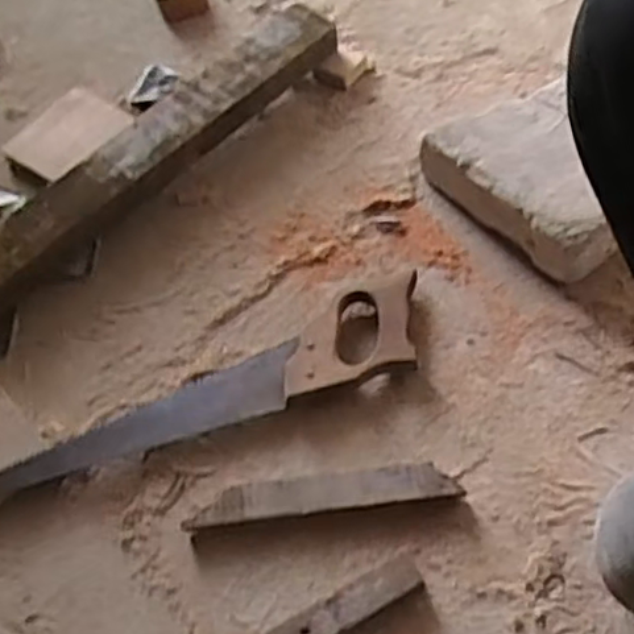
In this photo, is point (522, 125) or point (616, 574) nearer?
point (616, 574)

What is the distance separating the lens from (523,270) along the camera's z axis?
0.75 meters

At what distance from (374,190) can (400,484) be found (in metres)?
0.32

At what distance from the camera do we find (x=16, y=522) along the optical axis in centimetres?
68.6

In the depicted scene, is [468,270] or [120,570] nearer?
[120,570]

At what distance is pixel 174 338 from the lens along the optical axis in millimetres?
764

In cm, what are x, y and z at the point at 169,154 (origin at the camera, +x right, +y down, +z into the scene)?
(-14.3, -15.8, 81.5)

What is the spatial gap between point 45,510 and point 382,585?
0.928 feet

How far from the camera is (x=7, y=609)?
65.5cm

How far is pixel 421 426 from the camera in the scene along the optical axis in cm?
68.3

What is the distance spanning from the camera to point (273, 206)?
82.8 centimetres

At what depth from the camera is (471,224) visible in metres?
0.78

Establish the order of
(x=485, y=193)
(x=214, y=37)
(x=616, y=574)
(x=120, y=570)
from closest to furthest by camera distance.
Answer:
(x=616, y=574) < (x=120, y=570) < (x=485, y=193) < (x=214, y=37)

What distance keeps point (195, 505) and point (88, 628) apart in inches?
4.55

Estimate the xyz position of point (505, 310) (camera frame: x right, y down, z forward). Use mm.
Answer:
(169, -6, 732)

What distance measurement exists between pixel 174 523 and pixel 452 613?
0.742 feet

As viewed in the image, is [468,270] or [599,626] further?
[468,270]

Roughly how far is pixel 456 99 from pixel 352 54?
13.3 centimetres

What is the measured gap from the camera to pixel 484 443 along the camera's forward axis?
66.7 centimetres

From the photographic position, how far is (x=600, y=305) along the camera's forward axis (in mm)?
723

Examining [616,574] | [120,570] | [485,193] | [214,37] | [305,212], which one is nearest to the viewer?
[616,574]

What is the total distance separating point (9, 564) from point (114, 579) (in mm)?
85

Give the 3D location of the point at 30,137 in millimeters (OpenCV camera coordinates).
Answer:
(-295, -186, 880)
